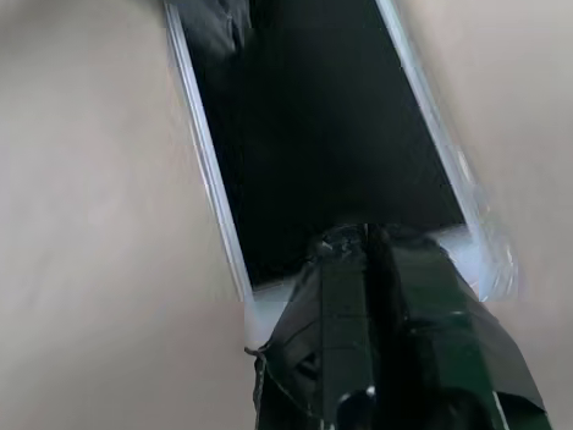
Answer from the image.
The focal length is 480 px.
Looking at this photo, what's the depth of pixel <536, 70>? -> About 5 inches
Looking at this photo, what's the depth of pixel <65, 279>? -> About 5 inches
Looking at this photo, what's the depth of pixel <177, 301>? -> About 4 inches
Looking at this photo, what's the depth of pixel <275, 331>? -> About 3 inches
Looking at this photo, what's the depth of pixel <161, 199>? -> About 5 inches
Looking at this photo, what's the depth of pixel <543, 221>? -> About 4 inches
